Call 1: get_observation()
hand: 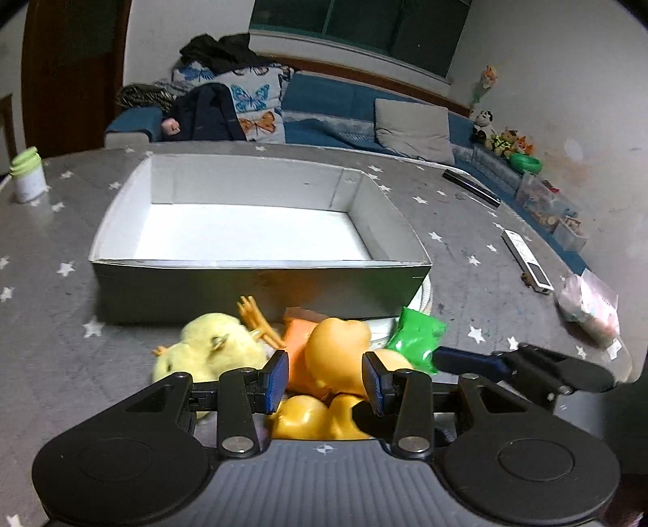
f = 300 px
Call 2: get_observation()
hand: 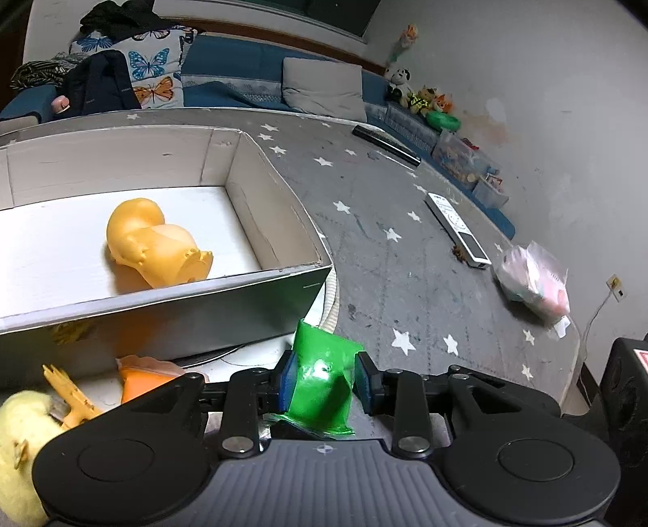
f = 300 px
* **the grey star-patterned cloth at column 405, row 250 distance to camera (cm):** 35
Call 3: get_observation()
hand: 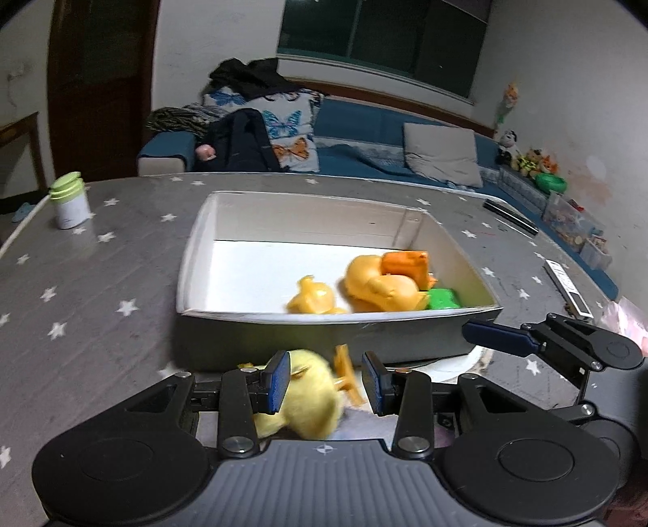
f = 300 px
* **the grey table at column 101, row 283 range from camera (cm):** 27
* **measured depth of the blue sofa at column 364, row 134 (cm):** 180
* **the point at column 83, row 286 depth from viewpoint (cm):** 26
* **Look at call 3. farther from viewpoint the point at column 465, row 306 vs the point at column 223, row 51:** point at column 223, row 51
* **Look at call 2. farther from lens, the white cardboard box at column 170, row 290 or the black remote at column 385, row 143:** black remote
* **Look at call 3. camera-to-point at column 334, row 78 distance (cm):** 201
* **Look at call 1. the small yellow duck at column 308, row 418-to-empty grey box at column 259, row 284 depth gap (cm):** 4
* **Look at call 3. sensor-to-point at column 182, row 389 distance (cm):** 9
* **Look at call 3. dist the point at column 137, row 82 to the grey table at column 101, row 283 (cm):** 202
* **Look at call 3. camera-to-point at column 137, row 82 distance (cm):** 137
